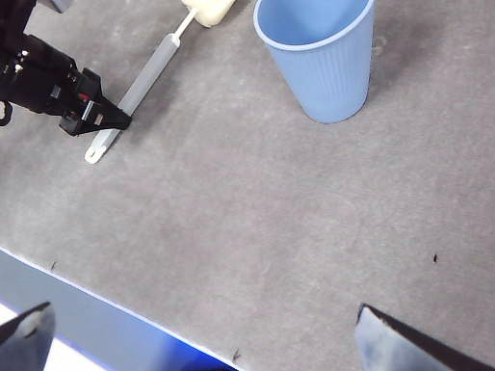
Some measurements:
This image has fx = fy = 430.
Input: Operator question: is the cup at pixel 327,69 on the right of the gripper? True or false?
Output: true
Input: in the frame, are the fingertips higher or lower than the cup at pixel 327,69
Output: lower
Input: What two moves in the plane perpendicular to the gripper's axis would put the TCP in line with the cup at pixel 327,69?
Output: 8.5 cm right, 6.6 cm up
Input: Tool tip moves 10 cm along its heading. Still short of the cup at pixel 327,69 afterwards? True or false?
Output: true
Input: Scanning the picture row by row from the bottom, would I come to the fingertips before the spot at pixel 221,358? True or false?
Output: false
